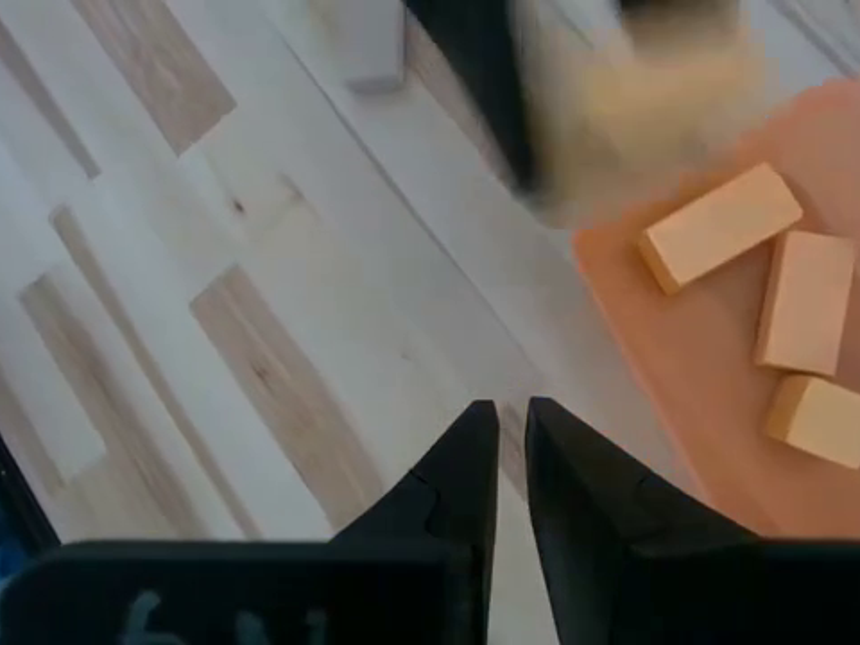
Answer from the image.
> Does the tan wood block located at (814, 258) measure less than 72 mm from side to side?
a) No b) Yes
b
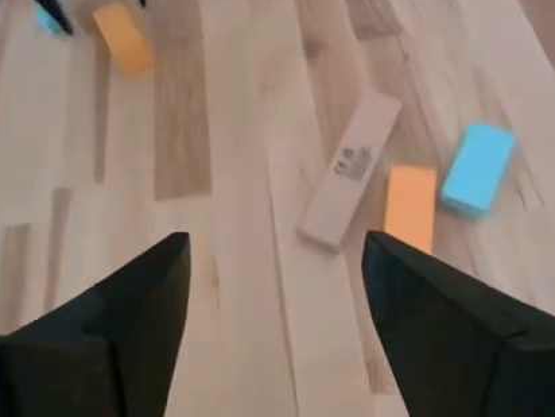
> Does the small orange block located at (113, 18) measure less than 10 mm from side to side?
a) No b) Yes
a
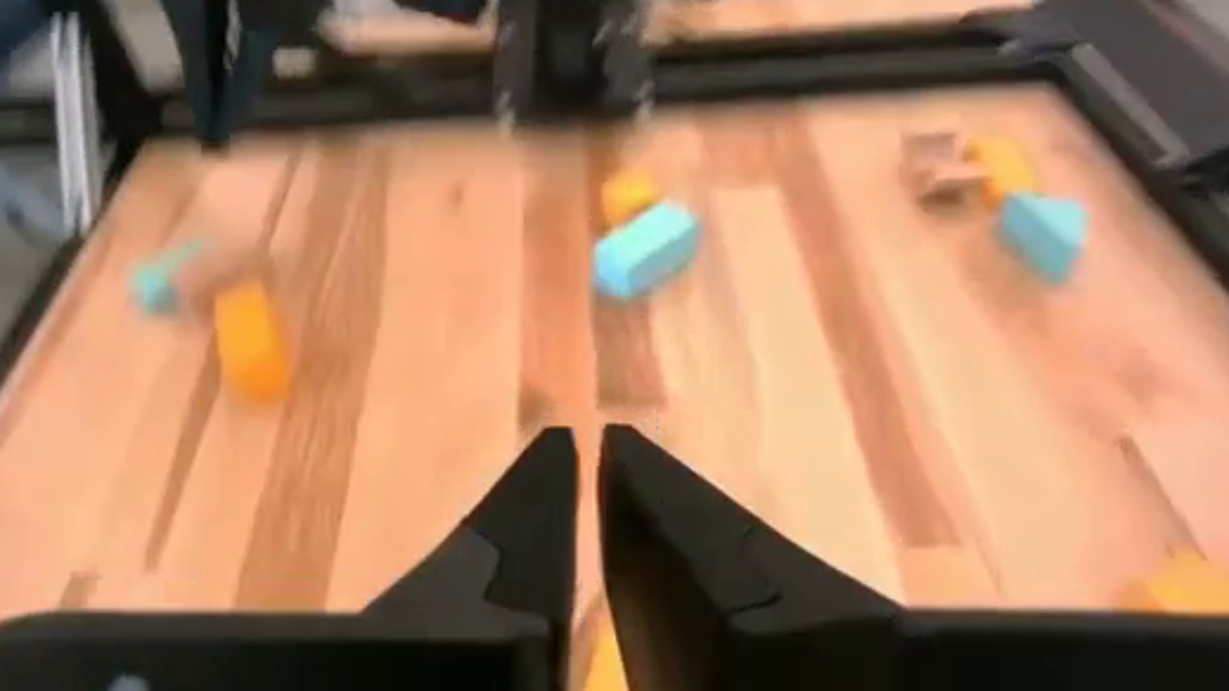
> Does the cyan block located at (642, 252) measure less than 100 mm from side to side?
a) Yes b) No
a
